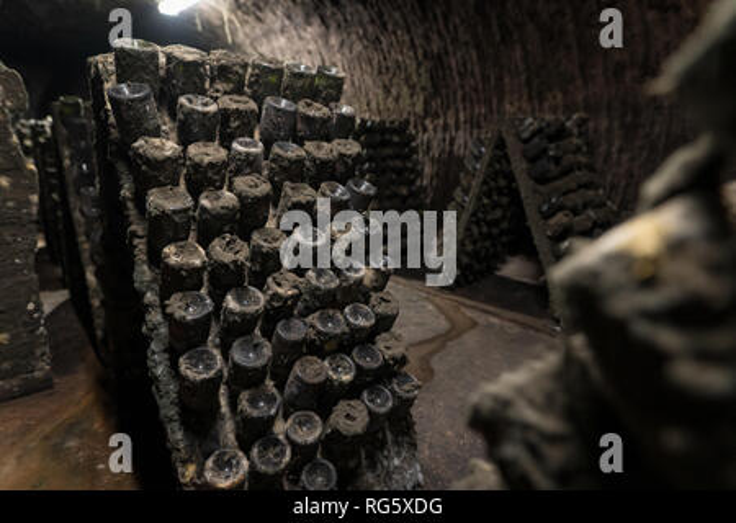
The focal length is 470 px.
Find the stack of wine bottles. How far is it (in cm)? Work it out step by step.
Location: (229, 273)
Endpoints: (174, 48), (324, 486)
Apparent span = √((324 - 174)² + (486 - 48)²) = 463 px
True span ≈ 86.2 cm
Distance = focal length · true span / apparent span = 470 · 86.2 / 463 = 87.5 cm
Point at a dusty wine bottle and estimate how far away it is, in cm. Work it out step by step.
Location: (167, 219)
Endpoints: (154, 265), (175, 187)
Apparent span = √((175 - 154)² + (265 - 187)²) = 81 px
True span ≈ 14.7 cm
Distance = focal length · true span / apparent span = 470 · 14.7 / 81 = 85.3 cm
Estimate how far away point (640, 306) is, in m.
0.390
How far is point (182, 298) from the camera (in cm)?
82.9
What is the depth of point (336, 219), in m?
1.008
